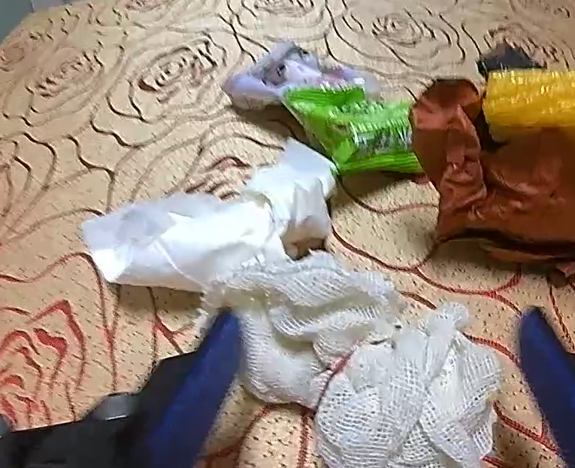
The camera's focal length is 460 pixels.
What's farther from the viewpoint: the spot at (175, 344) or the spot at (277, 112)? Answer in a sentence.
Of the spot at (175, 344) and the spot at (277, 112), the one sitting further away is the spot at (277, 112).
What's farther from the viewpoint: the spot at (98, 48) or the spot at (360, 396)? Answer in a sentence.
Of the spot at (98, 48) and the spot at (360, 396), the one sitting further away is the spot at (98, 48).
What's farther from the viewpoint: the spot at (458, 13) or the spot at (98, 152)? Answer in a sentence.
Of the spot at (458, 13) and the spot at (98, 152), the one sitting further away is the spot at (458, 13).
